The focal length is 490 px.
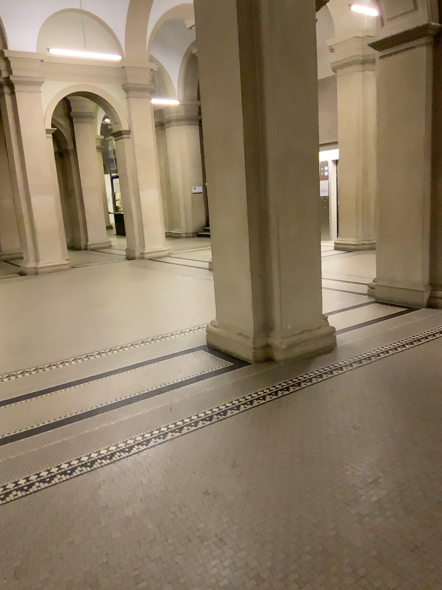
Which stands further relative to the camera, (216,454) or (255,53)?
(255,53)

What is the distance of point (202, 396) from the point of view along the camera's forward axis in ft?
12.6

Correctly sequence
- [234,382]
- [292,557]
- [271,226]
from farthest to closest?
1. [271,226]
2. [234,382]
3. [292,557]

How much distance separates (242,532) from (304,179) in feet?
10.1

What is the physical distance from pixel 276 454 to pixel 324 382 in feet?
3.73

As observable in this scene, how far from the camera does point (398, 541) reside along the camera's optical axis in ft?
7.10

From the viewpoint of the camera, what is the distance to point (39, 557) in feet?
7.21

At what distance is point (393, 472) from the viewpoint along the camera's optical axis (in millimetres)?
2664

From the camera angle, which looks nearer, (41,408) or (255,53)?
(41,408)

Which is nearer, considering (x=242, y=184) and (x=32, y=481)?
(x=32, y=481)

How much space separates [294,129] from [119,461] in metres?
3.06

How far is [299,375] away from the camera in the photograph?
13.5 feet

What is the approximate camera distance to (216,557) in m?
2.13

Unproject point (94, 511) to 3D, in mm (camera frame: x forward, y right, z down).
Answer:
(2494, -640, 1135)

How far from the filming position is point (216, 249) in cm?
478

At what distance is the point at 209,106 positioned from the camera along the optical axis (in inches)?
173

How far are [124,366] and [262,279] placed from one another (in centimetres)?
156

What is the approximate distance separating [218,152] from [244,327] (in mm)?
1628

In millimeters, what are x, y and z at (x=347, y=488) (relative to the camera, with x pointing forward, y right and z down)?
(2553, 665, 1042)

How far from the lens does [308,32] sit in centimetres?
423

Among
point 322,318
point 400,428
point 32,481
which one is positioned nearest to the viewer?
point 32,481

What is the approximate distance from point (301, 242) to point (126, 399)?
2.07m

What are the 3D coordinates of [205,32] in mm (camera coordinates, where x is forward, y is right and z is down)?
(4238, -131, -2215)
